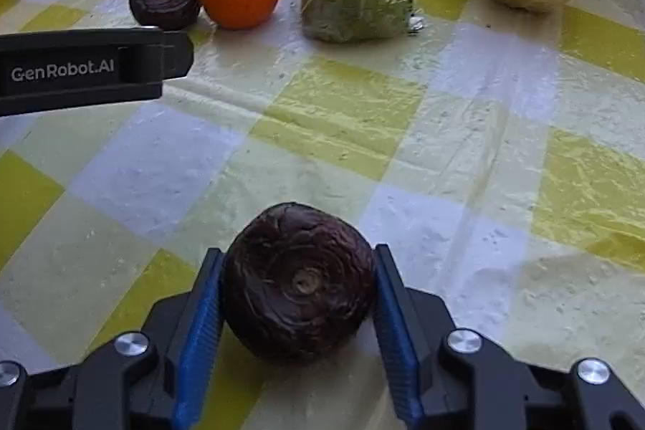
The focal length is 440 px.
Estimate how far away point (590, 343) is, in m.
0.106
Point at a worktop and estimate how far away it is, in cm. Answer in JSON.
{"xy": [553, 140], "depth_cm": 15.9}
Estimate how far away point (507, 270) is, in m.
0.127
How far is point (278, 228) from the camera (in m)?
0.108
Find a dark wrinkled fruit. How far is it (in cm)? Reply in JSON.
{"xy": [300, 281], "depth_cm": 10.5}
